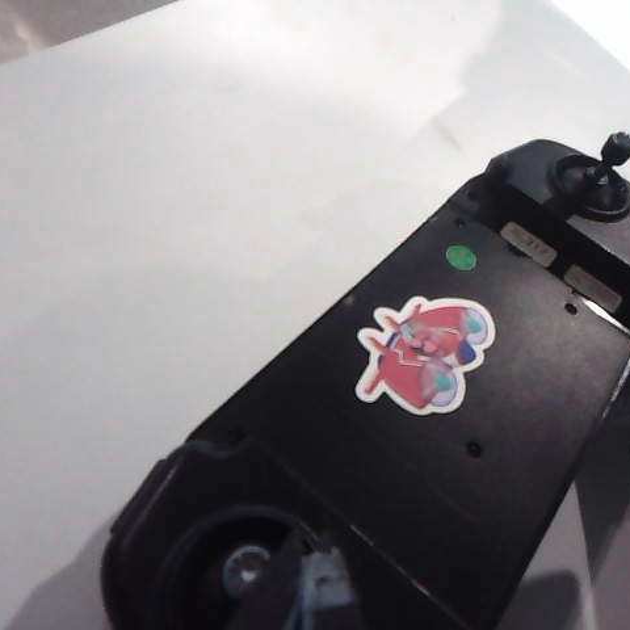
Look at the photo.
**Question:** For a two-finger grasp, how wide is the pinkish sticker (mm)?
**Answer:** 36 mm

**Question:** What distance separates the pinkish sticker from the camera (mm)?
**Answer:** 175 mm

